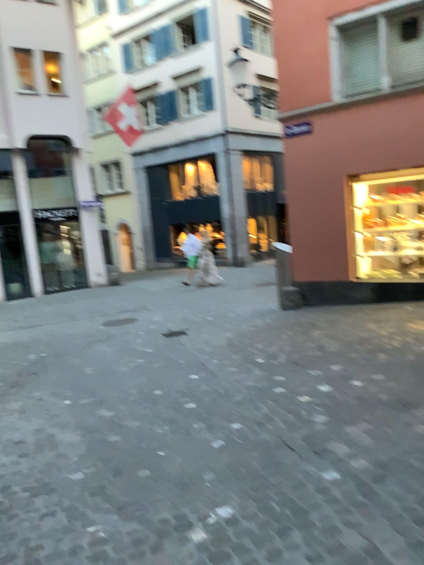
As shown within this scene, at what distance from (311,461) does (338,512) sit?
1.96ft

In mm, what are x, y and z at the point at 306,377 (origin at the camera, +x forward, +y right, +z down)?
(4715, 965, 1018)

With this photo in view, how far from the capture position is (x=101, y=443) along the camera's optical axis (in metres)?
3.55

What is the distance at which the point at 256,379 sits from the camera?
15.8 feet

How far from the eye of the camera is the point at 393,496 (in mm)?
2459

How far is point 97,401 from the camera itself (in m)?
4.55

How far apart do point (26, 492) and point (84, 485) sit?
353mm

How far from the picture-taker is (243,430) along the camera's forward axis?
3.58 meters

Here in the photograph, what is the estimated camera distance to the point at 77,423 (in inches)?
158

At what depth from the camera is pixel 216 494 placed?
8.76 feet

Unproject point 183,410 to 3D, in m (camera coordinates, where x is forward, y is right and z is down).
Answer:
(4.12, -0.24, 1.18)

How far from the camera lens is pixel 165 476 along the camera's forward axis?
2.94 m

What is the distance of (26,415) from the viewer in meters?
4.36

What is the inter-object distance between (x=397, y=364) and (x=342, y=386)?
2.71 feet

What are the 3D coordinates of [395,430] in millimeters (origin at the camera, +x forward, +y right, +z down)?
(3281, 1290, 1079)
